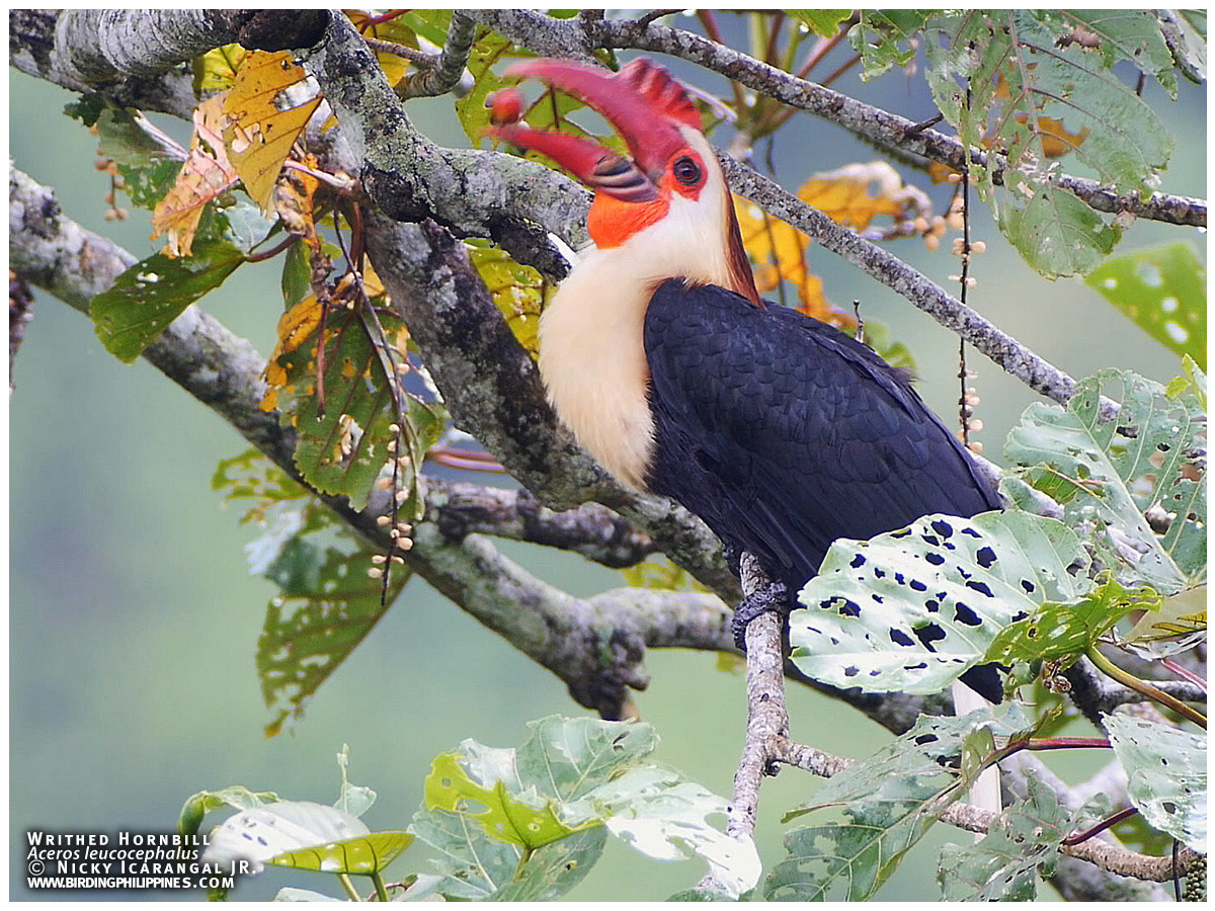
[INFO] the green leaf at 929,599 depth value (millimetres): 1148
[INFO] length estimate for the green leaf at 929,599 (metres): 0.20
